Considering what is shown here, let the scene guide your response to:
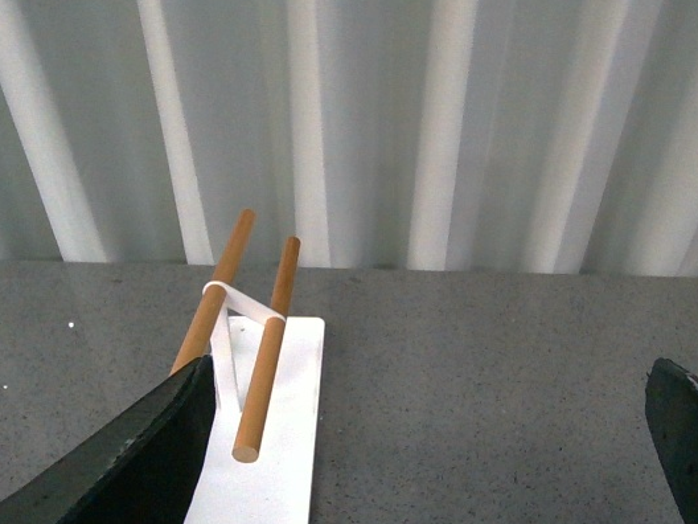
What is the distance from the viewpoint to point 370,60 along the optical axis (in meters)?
0.557

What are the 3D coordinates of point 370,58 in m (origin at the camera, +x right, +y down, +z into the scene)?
(0.023, -0.213, 0.556)

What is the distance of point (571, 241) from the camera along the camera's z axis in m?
0.639

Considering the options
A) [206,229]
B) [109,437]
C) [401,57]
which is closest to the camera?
[109,437]

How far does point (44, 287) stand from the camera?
0.631m

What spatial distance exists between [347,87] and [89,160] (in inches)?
12.08

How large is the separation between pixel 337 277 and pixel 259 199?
0.138 meters

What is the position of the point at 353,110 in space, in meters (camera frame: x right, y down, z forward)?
(0.006, -0.165, 0.577)

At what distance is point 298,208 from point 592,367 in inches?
14.76

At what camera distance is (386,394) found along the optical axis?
47.9 cm

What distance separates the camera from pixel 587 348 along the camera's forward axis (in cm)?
54.0

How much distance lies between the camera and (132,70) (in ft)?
1.899

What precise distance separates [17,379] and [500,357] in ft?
1.499

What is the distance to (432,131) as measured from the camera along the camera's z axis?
0.581m

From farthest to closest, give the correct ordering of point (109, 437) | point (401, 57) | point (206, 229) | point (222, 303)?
point (206, 229)
point (401, 57)
point (222, 303)
point (109, 437)

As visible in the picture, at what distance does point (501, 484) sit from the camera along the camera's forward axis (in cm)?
39.6

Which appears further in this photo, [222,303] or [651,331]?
[651,331]

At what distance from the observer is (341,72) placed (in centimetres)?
54.8

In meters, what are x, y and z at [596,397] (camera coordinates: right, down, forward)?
(0.231, 0.126, 0.477)

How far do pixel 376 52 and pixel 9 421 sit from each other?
48.2cm

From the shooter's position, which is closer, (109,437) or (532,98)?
(109,437)

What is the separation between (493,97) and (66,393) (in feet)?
1.672

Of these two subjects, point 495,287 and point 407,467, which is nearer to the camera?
point 407,467
